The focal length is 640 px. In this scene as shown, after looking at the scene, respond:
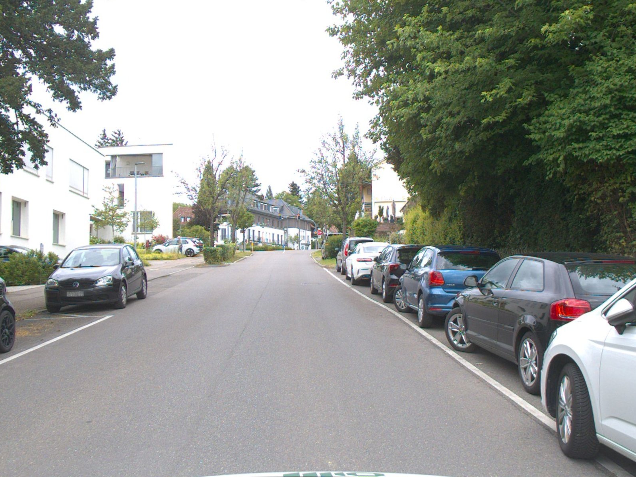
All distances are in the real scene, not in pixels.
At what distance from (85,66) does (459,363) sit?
906 centimetres

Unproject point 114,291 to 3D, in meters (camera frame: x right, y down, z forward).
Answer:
(-4.57, 1.13, 14.30)

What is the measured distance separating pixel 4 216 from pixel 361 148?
65.0ft

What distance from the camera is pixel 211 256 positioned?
38127 millimetres

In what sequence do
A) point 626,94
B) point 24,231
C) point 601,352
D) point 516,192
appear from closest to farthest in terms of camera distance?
point 601,352 → point 626,94 → point 516,192 → point 24,231

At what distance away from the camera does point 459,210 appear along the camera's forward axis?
22.4 meters

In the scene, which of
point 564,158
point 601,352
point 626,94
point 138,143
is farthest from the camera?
point 138,143

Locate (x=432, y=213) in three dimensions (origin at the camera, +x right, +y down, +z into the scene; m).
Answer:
(4.64, -0.97, 26.20)

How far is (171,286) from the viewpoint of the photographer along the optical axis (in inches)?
852

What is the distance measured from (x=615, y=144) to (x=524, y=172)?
540cm

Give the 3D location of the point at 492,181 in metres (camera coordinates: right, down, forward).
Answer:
(4.99, -1.56, 18.50)

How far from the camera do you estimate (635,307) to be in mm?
3910

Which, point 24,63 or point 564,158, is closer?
point 564,158

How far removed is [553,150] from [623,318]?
8768mm

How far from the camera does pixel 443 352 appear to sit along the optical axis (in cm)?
893

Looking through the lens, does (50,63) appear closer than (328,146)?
Yes

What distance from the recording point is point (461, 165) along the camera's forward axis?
16.2 metres

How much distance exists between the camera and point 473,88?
1508 cm

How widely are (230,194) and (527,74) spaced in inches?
1715

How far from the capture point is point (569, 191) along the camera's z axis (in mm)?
14109

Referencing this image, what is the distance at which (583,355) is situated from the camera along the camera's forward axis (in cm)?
455

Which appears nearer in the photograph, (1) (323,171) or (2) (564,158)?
(2) (564,158)

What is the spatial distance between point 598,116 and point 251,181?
43616 mm
